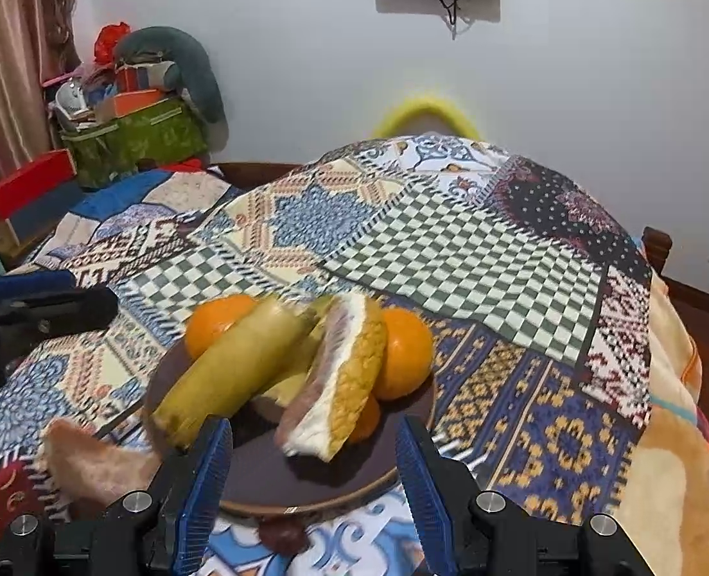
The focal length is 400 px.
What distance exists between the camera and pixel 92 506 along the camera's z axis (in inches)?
6.69

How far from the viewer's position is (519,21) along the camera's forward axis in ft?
3.269

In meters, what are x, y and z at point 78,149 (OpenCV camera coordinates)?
(-1.175, -0.651, 1.362)

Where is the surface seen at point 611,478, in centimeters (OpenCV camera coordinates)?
(18.1, 12.2, 20.7)

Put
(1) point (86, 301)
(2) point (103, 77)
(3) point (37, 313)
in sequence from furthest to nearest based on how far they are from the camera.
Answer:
(2) point (103, 77), (1) point (86, 301), (3) point (37, 313)

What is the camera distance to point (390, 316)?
9.88 inches

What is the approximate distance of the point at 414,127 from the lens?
54.05 inches

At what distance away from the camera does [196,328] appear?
9.94 inches

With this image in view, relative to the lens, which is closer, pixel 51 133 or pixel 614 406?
pixel 614 406

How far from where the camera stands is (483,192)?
20.08 inches

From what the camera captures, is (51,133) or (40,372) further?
(51,133)

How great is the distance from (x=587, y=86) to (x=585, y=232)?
95.5 cm

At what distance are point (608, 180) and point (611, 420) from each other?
50.94 inches

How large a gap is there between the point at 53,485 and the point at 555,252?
52.1 centimetres

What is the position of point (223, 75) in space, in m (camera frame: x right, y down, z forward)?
(-0.529, -0.934, 1.477)

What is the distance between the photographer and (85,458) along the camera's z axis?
192 mm

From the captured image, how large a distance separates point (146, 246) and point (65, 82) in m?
1.751

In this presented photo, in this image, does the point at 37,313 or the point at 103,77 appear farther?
the point at 103,77

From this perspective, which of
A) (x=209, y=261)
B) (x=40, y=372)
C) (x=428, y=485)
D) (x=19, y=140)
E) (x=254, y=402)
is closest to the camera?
(x=428, y=485)

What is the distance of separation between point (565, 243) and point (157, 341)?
458 millimetres

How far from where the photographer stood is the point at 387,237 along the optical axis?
45.5 centimetres

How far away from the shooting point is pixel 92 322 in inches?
5.28

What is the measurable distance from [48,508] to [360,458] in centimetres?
20.9
